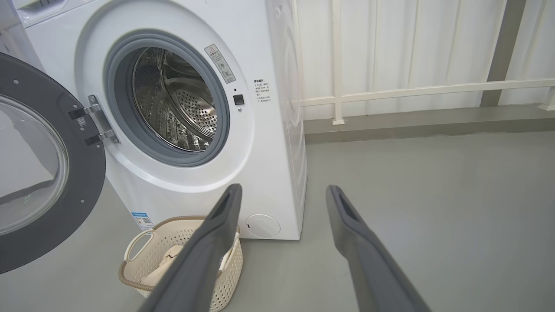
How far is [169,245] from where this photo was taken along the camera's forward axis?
2.184 feet

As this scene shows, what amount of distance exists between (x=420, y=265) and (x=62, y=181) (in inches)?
35.59

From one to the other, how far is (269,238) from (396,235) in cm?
37.9

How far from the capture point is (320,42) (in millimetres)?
1122

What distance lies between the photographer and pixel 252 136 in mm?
512

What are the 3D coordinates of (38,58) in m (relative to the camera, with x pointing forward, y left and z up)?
(0.488, 0.571, 0.230)

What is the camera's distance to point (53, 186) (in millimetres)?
480

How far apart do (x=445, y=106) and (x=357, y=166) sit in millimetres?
732

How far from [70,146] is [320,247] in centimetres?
70.3

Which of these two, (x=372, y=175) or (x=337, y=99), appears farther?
(x=337, y=99)

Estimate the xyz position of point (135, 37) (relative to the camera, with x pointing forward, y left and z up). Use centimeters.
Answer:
(44.9, 29.8, 24.8)

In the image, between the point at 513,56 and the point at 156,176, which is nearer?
the point at 156,176

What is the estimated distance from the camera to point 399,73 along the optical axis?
1.152 m

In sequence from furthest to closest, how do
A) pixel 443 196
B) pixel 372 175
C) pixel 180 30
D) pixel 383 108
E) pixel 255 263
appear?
pixel 383 108, pixel 372 175, pixel 443 196, pixel 255 263, pixel 180 30

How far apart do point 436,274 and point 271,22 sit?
0.684 m

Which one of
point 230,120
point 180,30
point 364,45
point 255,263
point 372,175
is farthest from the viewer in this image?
point 364,45

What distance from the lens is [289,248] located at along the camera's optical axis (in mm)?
657

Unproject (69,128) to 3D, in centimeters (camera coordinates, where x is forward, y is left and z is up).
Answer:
(49.3, 48.6, 6.0)

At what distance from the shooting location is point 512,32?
3.090 feet

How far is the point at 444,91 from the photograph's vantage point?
3.708ft

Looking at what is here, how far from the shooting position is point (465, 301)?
0.450 metres

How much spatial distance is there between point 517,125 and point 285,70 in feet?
4.188

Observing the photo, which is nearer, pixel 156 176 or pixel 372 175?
pixel 156 176
